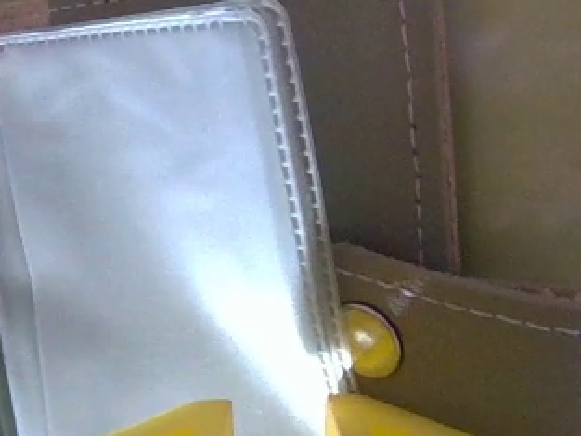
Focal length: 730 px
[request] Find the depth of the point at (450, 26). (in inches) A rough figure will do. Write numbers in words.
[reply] three inches
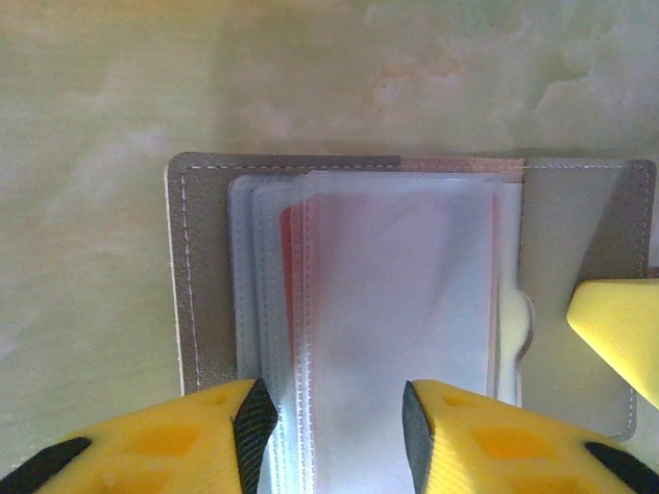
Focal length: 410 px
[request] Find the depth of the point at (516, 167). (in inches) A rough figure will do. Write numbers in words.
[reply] five inches
